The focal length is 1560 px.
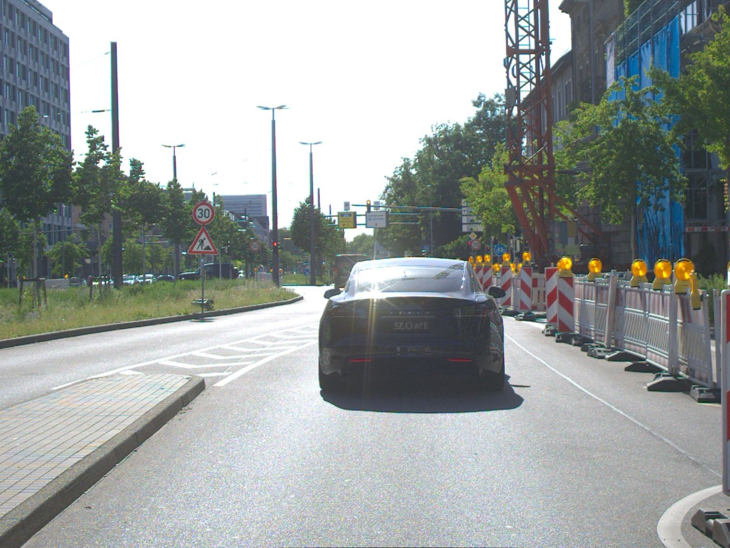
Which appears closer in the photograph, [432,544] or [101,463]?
[432,544]

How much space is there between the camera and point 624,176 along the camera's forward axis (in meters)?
42.9

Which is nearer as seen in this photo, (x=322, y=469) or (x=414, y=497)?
(x=414, y=497)

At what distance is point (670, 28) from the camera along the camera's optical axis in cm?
5108

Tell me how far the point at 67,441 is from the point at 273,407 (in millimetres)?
3850

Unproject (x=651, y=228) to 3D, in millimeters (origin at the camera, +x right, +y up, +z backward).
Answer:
(8695, 1376, -47312)

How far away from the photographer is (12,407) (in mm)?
14402

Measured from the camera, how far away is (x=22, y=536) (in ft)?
25.7

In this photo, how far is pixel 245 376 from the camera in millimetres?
18906

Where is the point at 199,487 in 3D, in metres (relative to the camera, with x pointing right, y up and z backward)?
(-1.05, -1.35, -9.99)

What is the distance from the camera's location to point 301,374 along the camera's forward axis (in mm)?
19046

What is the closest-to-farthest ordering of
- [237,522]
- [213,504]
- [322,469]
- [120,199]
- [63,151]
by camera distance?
[237,522], [213,504], [322,469], [63,151], [120,199]

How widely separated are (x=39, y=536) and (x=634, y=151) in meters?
35.9

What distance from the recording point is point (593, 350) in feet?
78.2

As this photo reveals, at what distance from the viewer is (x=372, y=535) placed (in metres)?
8.38

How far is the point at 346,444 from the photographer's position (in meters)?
12.2

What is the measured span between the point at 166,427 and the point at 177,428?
0.39 metres

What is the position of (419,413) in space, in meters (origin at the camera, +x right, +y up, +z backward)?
(0.50, -1.28, -14.45)

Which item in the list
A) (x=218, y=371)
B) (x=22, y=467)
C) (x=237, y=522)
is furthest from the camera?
(x=218, y=371)

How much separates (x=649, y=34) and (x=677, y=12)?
564cm

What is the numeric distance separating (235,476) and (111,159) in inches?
1716

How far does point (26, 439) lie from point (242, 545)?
4080 mm
